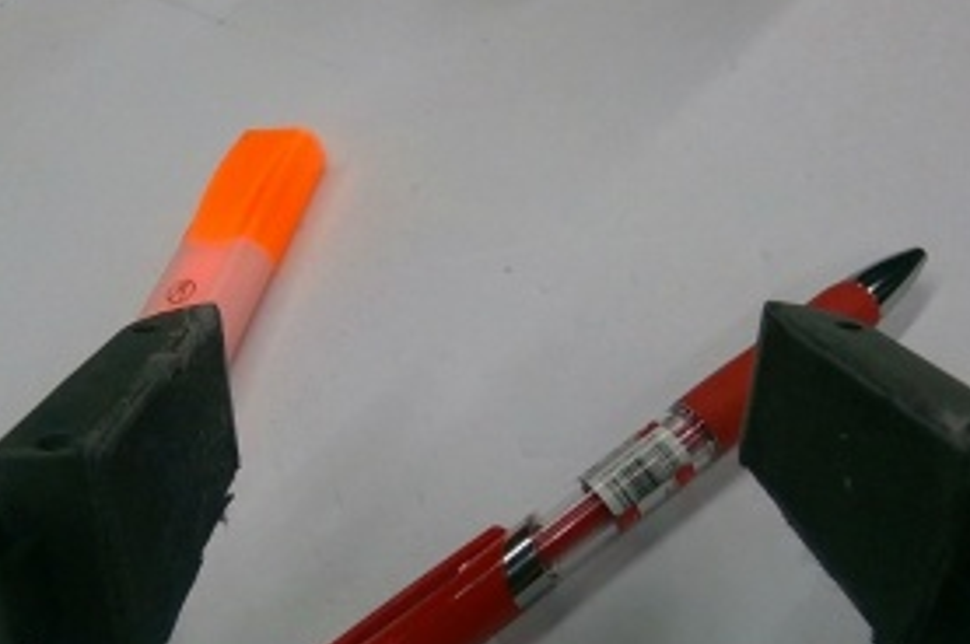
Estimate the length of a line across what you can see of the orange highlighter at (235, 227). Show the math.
Real span ≈ 2.3 cm
Edges: (197, 209), (282, 251)
Apparent span = √((282 - 197)² + (251 - 209)²) = 95 px
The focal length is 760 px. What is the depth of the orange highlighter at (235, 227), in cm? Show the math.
Depth = focal length · real span / apparent span = 760 · 2.3 / 95 = 18.4 cm
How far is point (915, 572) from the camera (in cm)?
7.7
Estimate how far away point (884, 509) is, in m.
0.081
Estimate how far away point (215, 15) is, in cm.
27.0
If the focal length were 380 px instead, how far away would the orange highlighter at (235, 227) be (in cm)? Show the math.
Depth = focal length · real span / apparent span = 380 · 2.3 / 95 = 9.2 cm
